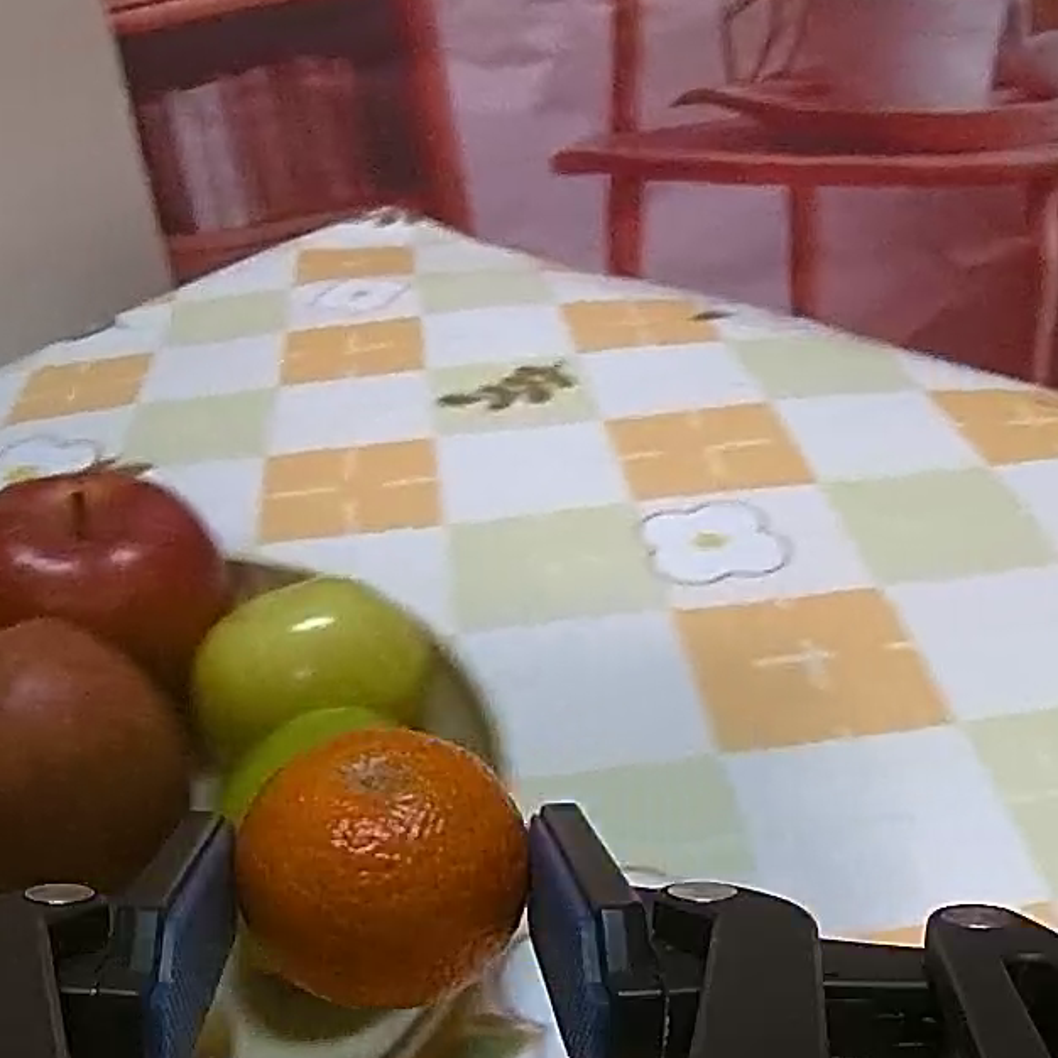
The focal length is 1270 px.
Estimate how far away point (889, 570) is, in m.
0.312
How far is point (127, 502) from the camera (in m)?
0.279
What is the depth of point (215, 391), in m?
0.474
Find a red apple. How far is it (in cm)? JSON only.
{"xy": [105, 553], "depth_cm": 26.5}
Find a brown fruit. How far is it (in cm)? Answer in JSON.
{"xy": [31, 759], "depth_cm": 21.1}
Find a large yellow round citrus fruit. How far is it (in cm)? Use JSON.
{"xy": [377, 857], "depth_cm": 13.5}
